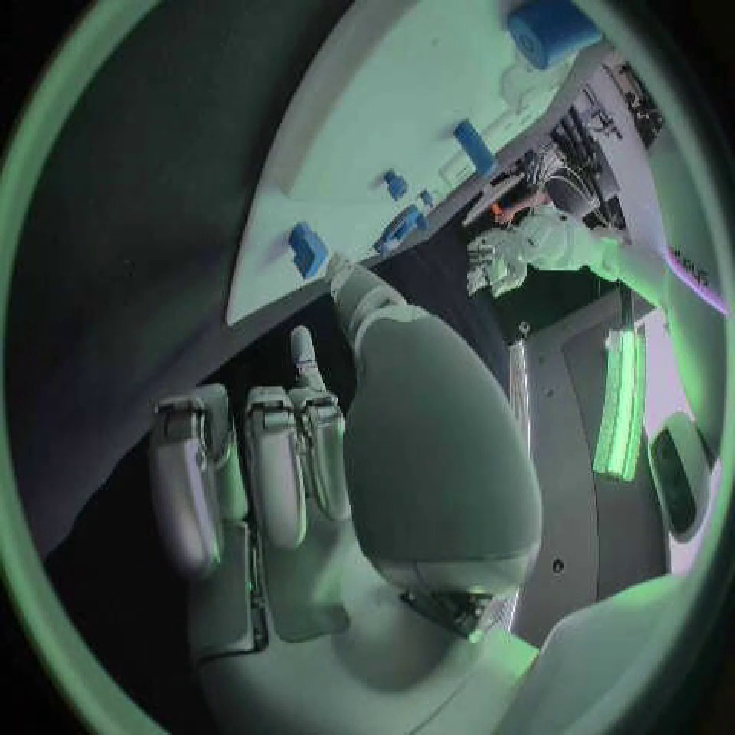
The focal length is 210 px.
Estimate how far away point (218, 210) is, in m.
0.074
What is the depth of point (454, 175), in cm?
21.5
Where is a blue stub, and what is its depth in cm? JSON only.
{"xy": [310, 251], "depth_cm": 12.1}
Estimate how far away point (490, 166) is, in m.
0.105
